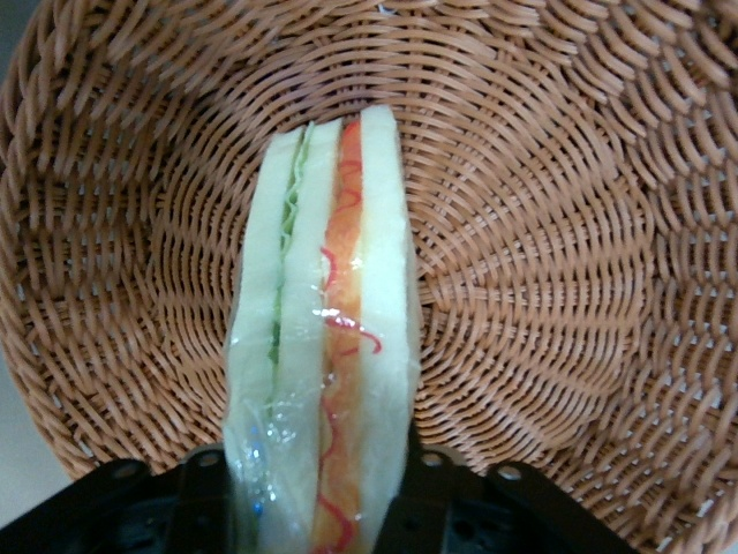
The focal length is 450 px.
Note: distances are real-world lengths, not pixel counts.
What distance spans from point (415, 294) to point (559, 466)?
0.410ft

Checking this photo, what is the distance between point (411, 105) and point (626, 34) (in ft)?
0.239

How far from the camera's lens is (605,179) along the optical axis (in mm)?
169

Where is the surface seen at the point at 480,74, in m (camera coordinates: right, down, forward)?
(0.040, -0.078, 0.166)

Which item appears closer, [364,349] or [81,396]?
[364,349]

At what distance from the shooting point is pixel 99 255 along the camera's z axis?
189mm

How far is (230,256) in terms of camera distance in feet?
0.647

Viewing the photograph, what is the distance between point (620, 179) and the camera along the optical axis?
0.169 meters

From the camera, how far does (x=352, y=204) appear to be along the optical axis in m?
0.136

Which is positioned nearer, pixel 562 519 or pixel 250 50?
pixel 562 519

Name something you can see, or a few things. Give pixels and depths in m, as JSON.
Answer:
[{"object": "woven basket floor", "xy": [554, 230], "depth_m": 0.175}, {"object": "plastic-wrapped sandwich", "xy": [329, 336], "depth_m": 0.113}]

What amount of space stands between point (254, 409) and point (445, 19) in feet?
0.483

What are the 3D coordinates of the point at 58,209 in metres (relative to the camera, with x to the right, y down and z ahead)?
(-0.120, -0.028, 0.170)

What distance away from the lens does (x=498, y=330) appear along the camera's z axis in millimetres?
186

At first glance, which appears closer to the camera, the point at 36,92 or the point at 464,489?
the point at 464,489

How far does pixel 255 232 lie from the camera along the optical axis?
5.57 inches

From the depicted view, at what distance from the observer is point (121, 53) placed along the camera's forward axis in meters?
0.152

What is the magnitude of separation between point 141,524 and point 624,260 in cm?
18.1
